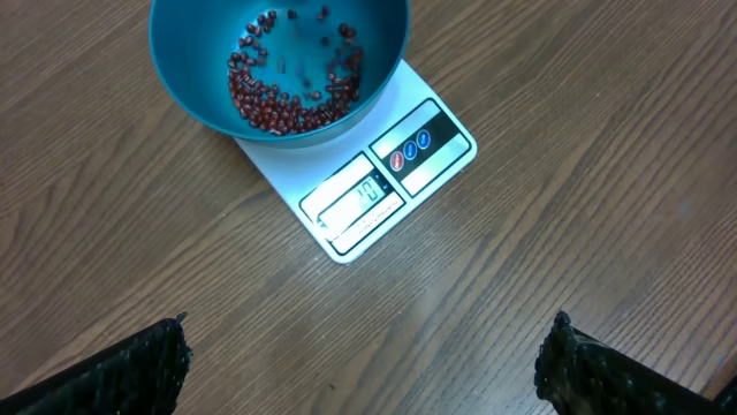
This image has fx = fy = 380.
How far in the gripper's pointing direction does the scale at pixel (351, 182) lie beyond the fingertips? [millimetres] 207 millimetres
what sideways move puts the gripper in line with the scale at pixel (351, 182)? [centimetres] 1.4 centimetres left
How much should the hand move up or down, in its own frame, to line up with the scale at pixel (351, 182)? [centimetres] 4.1 centimetres down
